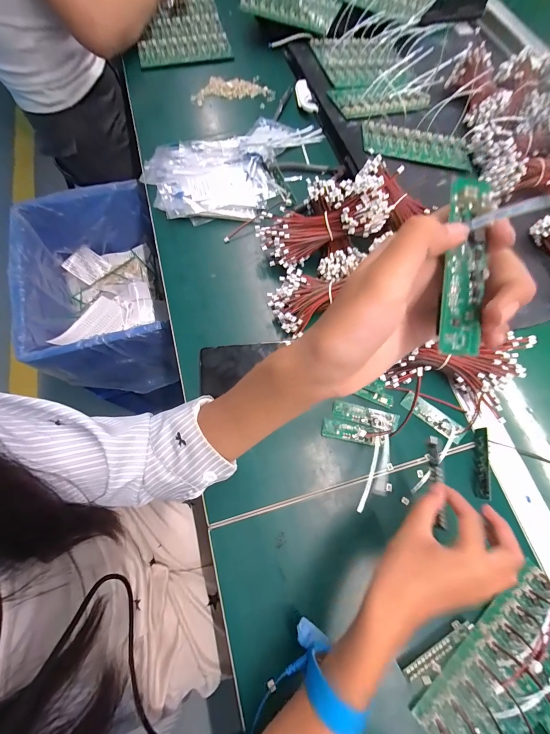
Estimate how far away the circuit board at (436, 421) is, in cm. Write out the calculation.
Opposite edges: (404, 396), (461, 438)
Physical span ~ 9.2 cm
Apparent span = sqrt((461 - 404)**2 + (438 - 396)**2) = 71 px
Focal length ~ 290 px
Depth = focal length * physical span / apparent span = 290 * 9.2 / 71 = 37.6 cm
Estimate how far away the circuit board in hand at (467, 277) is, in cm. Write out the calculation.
Opposite edges: (471, 177), (458, 355)
Physical span ~ 8.6 cm
Apparent span = sqrt((471 - 458)**2 + (355 - 177)**2) = 178 px
Depth = focal length * physical span / apparent span = 290 * 8.6 / 178 = 14.0 cm
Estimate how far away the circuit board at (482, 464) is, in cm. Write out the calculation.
Opposite edges: (482, 427), (482, 499)
Physical span ~ 8.7 cm
Apparent span = 499 - 427 = 72 px
Depth = focal length * physical span / apparent span = 290 * 8.7 / 72 = 35.0 cm
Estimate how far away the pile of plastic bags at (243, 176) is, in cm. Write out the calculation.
Opposite edges: (146, 184), (323, 134)
Physical span ~ 31.8 cm
Apparent span = sqrt((323 - 146)**2 + (184 - 134)**2) = 184 px
Depth = focal length * physical span / apparent span = 290 * 31.8 / 184 = 50.1 cm
